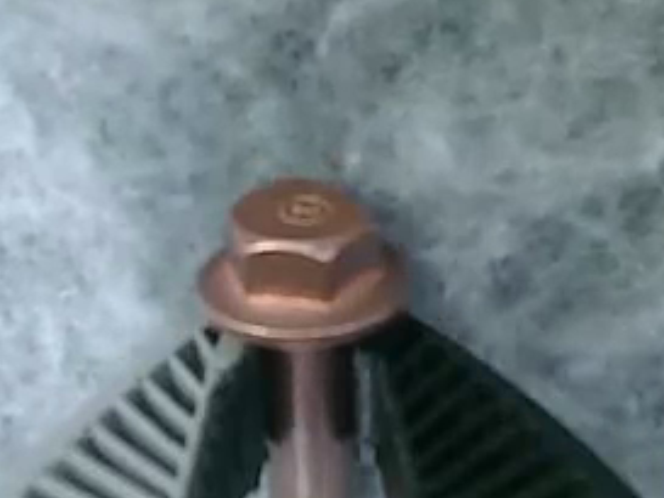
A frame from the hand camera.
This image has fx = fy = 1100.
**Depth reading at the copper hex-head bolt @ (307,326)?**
4 in

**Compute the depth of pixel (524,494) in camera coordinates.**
4 in

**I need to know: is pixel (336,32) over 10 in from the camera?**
nope

